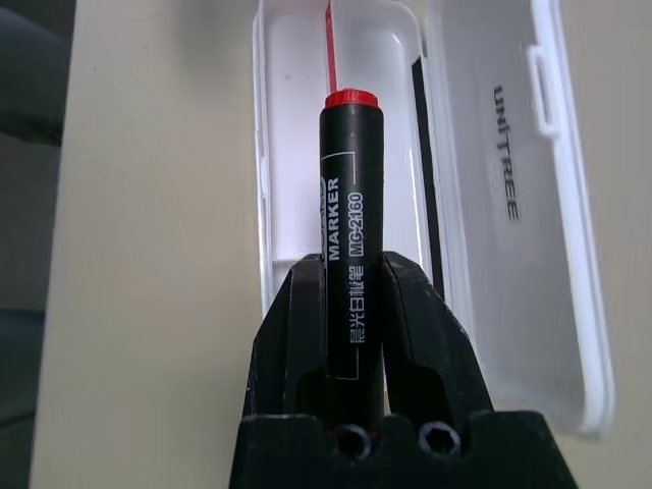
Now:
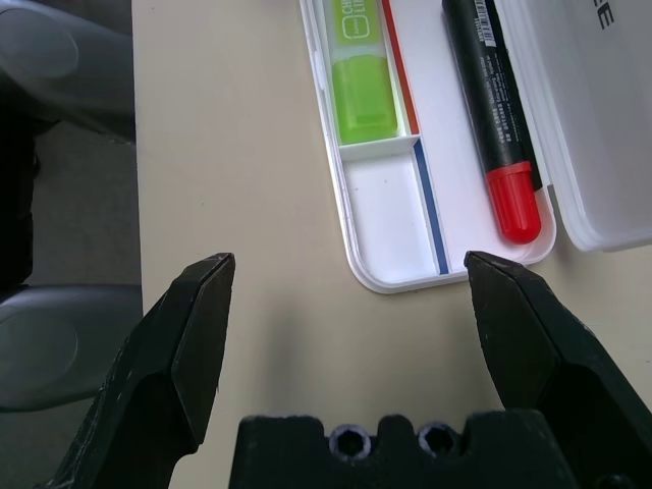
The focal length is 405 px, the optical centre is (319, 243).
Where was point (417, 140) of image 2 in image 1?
hidden
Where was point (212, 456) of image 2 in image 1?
out of view
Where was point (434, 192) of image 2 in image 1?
hidden
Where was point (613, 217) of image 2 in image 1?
[496, 371]
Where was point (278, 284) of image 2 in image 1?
[201, 380]
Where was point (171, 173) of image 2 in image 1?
[101, 255]
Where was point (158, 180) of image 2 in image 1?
[85, 261]
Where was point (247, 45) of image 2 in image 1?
[199, 130]
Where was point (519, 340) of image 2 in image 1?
on the gripper
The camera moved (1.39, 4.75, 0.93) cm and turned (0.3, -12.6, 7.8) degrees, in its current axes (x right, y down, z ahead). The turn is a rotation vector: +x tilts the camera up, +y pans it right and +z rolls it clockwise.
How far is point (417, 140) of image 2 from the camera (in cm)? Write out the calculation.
Match in image 1: hidden, so can't triangulate
Estimated depth ~ 17.6 cm
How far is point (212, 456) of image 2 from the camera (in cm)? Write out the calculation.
Match in image 1: out of view, so can't triangulate
Estimated depth ~ 16.0 cm
